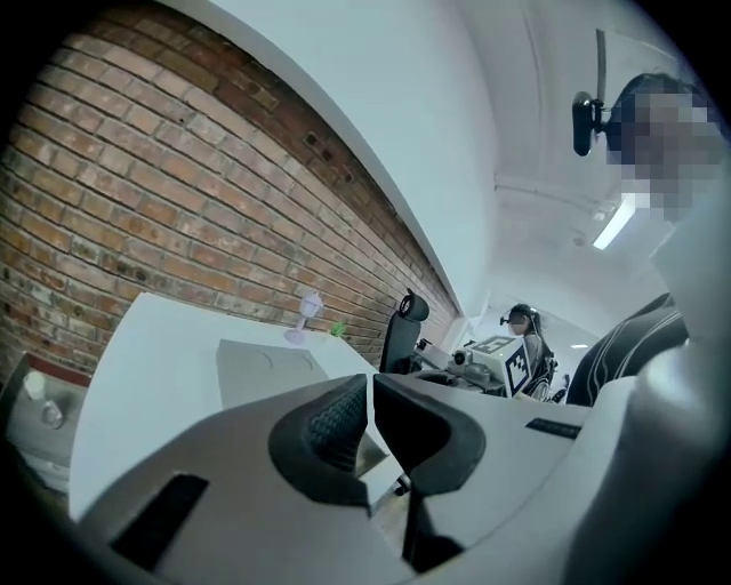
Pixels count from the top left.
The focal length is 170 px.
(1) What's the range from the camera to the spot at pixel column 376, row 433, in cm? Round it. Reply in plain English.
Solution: In camera coordinates, the spot at pixel column 376, row 433 has a depth of 33 cm.
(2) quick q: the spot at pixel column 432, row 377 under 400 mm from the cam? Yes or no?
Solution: Yes.
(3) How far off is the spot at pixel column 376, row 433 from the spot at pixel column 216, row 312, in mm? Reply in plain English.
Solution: The distance separating the spot at pixel column 216, row 312 and the spot at pixel column 376, row 433 is roughly 557 mm.
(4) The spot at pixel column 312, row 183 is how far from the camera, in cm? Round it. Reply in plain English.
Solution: The spot at pixel column 312, row 183 lies at roughly 49 cm from the camera.
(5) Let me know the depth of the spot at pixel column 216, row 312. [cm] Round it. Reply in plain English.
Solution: The spot at pixel column 216, row 312 appears at a camera distance of 43 cm.
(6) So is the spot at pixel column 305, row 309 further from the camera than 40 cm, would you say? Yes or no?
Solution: Yes.
